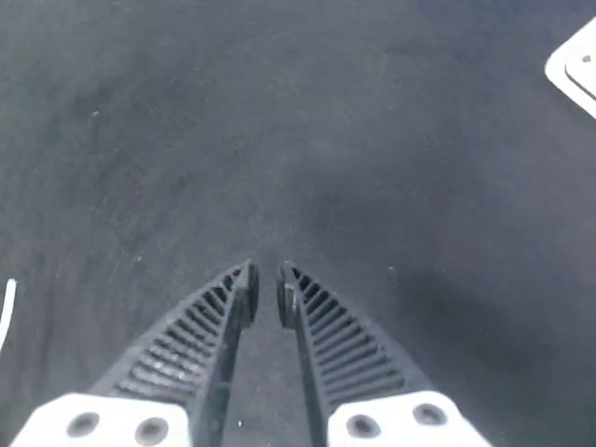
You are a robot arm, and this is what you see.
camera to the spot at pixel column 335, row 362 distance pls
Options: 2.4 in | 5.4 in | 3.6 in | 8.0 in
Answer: 3.6 in
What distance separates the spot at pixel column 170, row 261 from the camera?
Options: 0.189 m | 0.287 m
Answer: 0.189 m
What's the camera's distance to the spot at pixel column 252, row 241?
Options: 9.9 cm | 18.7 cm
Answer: 18.7 cm
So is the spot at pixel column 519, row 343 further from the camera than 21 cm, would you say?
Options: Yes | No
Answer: No
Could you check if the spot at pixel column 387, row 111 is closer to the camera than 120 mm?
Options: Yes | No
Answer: No
